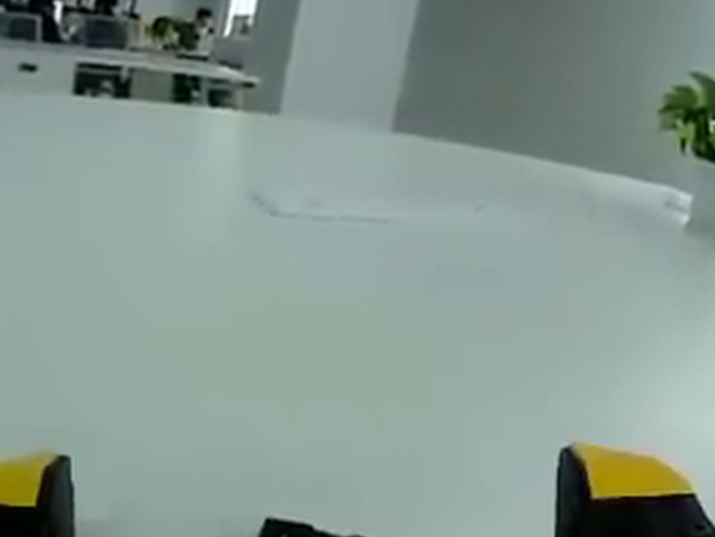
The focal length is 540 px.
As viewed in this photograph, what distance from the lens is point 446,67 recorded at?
357.9cm

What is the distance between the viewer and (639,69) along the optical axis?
2357 millimetres

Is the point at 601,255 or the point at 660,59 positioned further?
the point at 660,59

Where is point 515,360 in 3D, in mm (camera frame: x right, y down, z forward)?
(77, 45, 253)

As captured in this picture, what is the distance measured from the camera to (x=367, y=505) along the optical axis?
14.8cm

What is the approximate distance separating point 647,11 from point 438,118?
1.710 meters

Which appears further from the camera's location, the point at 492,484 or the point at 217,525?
the point at 492,484

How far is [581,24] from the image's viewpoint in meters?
2.621

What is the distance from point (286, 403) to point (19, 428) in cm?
9.1

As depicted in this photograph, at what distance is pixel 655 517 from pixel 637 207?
92.3 centimetres

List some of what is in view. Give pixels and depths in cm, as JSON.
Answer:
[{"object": "white table", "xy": [97, 309], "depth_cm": 21.2}]

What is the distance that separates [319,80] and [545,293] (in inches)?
97.61

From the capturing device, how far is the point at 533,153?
2982mm

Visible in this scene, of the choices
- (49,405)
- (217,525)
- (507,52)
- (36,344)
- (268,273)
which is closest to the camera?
(217,525)

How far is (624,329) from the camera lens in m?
0.318

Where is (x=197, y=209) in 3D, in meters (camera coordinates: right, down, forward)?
(-0.110, -0.039, 0.358)

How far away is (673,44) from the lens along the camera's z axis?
2176mm

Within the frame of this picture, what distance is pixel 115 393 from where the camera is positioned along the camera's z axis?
16.6 cm
